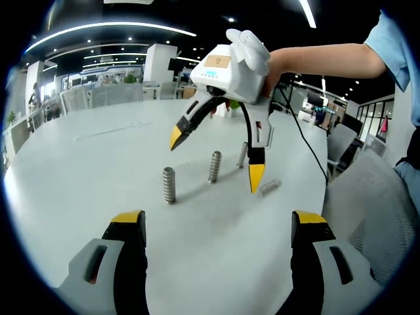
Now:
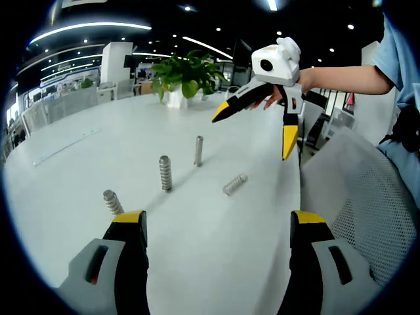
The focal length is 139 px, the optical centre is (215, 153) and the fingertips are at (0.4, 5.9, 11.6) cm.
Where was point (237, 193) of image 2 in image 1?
[269, 197]
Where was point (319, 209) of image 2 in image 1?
[337, 221]
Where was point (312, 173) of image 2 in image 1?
[336, 191]
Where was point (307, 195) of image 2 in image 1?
[329, 210]
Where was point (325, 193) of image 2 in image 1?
[343, 209]
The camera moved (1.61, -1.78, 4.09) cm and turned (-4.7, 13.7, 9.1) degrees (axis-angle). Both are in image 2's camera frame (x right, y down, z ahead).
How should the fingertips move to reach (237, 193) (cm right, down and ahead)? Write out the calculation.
Same point in image 1: (269, 197)
Lens distortion: small
Corrected for the turn = (269, 197) rotated by (4.7, -13.7, -9.1) degrees = (238, 177)
Parallax in y = 177 - 193 = -16 px
Pixels from centre = 177 - 153 = 24 px
Depth = (focal length * move down - pixels from centre * move ahead) / parallax = (139 * (-1.78) - 24 * 4.09) / (-16) = (-247.42 - 98.16) / (-16) = -345.58 / (-16) = 21.6 cm
Right of the camera ~ 3.6 cm
Down from the camera ~ 6.5 cm
From the fingertips = (right, down, depth) - fingertips = (3.6, 6.5, 21.6) - (0.4, 5.9, 11.6) = (3.2, 0.6, 10.0) cm
Between the fingers? no
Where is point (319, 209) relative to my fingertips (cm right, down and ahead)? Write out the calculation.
Same point in image 1: (337, 221)
Lens distortion: too large to triangulate
Depth ~ 17.6 cm
Right of the camera ~ 17.8 cm
Down from the camera ~ 9.6 cm
From the fingertips = (right, down, depth) - fingertips = (17.8, 9.6, 17.6) - (0.4, 5.9, 11.6) = (17.4, 3.7, 6.0) cm
Between the fingers? no
